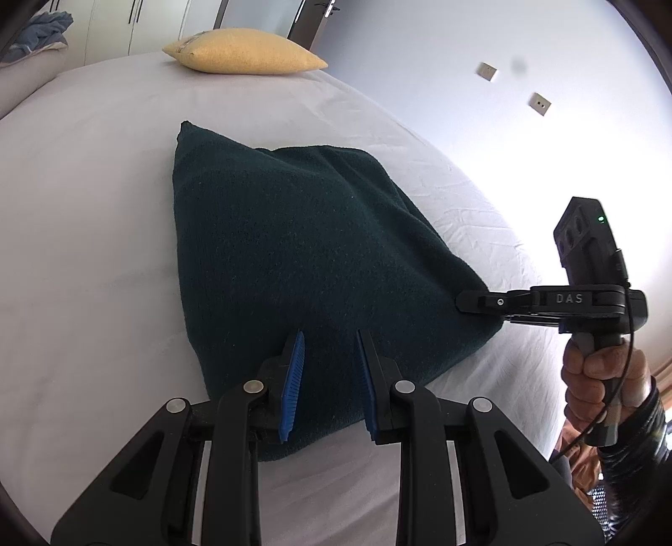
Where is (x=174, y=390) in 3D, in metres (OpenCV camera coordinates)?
(-0.078, 0.059, 0.106)

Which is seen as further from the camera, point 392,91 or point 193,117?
point 392,91

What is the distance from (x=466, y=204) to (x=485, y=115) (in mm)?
1273

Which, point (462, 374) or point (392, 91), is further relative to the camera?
point (392, 91)

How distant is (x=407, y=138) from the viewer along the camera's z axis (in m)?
0.51

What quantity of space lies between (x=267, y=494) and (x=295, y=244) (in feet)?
0.44

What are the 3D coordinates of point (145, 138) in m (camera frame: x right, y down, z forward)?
(-0.215, -0.157, 0.217)

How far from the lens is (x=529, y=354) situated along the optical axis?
22.2 cm

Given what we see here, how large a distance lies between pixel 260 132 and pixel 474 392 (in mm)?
370

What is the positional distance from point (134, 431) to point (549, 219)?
1.67 m

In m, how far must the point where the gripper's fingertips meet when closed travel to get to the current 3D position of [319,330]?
0.008

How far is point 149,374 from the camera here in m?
0.10

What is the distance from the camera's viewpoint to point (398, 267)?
0.18m

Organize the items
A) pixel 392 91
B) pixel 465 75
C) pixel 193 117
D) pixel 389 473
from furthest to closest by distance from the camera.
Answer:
pixel 392 91
pixel 465 75
pixel 193 117
pixel 389 473

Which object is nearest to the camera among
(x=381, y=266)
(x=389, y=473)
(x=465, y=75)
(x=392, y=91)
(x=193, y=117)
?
(x=389, y=473)

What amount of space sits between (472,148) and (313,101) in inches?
49.67

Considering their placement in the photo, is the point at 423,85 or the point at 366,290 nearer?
the point at 366,290

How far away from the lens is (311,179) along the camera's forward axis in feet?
0.59

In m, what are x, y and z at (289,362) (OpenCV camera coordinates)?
(-0.015, 0.033, 0.092)

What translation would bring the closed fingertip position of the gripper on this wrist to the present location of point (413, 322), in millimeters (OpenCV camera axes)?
(56, -2, 34)

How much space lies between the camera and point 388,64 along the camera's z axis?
1471 mm

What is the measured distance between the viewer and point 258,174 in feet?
0.52

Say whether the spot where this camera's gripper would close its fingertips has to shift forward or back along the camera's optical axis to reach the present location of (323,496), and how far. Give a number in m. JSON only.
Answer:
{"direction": "back", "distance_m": 0.034}

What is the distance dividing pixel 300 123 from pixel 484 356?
396 millimetres

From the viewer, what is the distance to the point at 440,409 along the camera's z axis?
6.3 cm

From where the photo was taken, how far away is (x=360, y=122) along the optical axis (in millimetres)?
461

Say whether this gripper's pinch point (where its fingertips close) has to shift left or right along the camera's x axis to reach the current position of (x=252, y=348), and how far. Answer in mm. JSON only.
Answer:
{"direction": "left", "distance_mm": 35}
